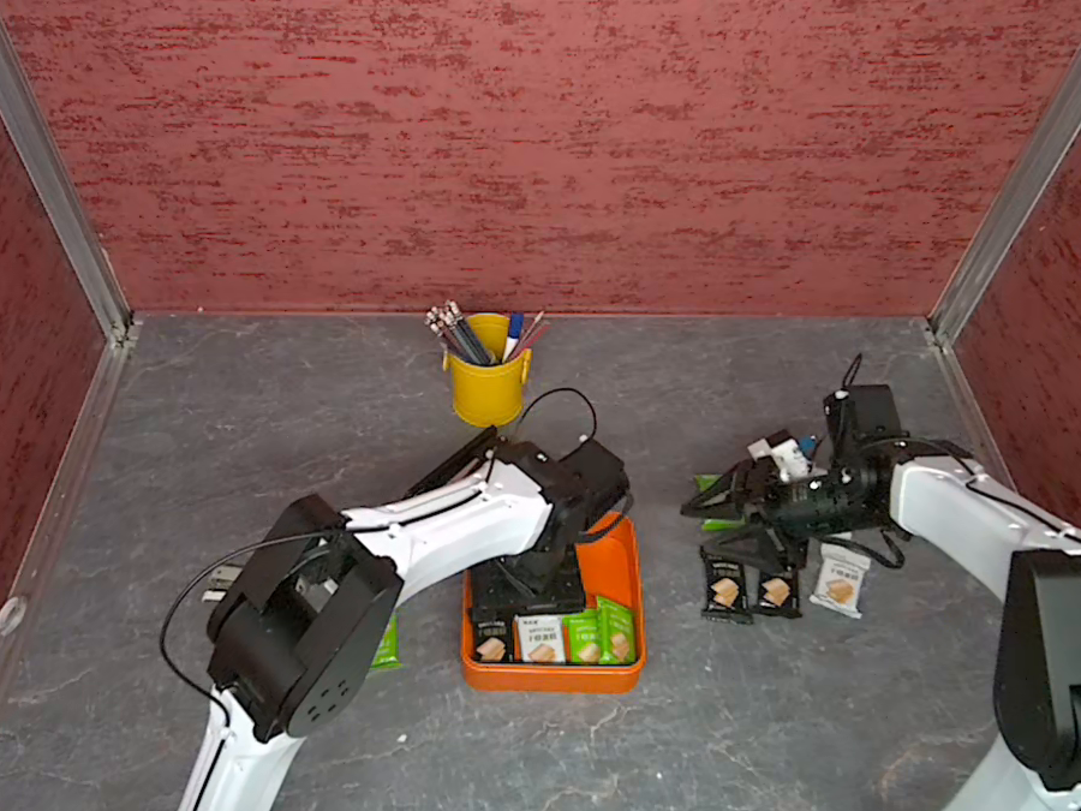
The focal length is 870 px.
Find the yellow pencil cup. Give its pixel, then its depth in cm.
(487, 392), 107.4 cm
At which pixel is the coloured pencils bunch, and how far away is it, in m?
(445, 321), 0.991 m
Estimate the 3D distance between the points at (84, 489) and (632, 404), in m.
0.70
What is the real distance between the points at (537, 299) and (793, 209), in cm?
36.3
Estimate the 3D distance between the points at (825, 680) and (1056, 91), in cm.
71.3
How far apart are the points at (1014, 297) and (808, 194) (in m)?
0.30
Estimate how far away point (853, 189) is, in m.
1.10
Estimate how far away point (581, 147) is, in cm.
105.5
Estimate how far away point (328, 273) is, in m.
1.22
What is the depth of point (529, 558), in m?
0.76
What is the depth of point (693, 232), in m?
1.16
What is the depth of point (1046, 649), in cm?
49.1
